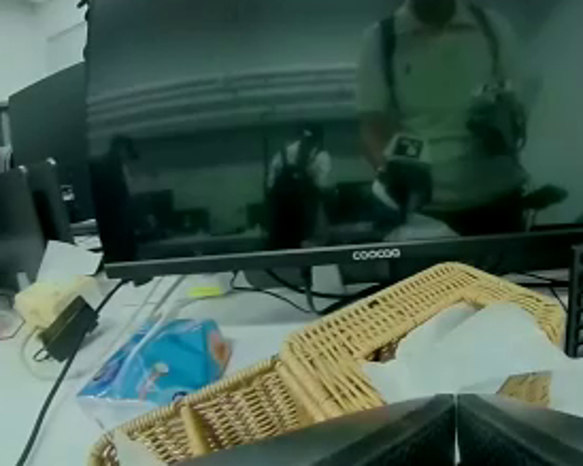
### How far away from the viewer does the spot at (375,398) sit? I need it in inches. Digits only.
6

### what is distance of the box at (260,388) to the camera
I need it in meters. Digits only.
0.22

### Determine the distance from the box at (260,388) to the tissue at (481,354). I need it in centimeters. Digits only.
15

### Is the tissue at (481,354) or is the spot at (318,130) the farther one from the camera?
spot at (318,130)

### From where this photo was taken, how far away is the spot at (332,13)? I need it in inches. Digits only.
10

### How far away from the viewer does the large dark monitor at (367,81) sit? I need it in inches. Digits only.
10

